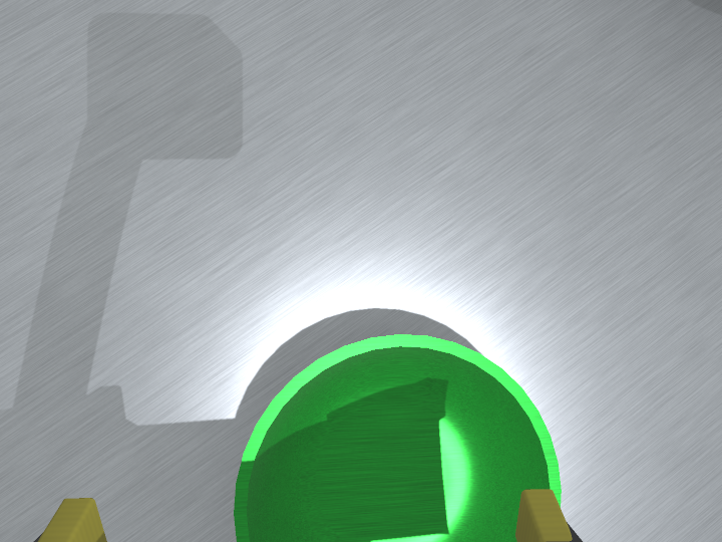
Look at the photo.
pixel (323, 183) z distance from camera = 15.3 cm
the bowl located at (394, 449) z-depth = 14.9 cm
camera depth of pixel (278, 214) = 15.1 cm
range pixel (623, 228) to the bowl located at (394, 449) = 9.6 cm
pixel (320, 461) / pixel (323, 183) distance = 7.7 cm
